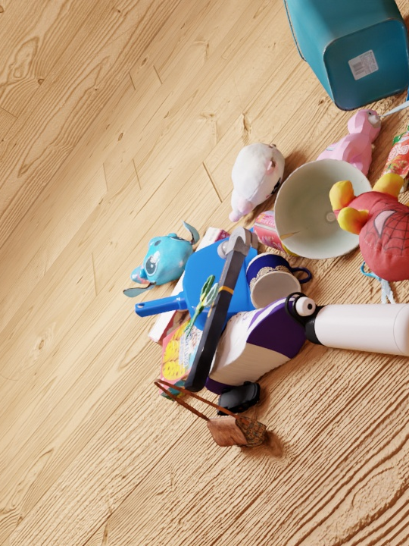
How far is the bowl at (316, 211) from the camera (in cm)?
118.0
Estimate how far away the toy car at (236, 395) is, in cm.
114.9
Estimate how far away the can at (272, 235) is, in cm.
126.7
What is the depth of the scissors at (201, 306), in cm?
120.6
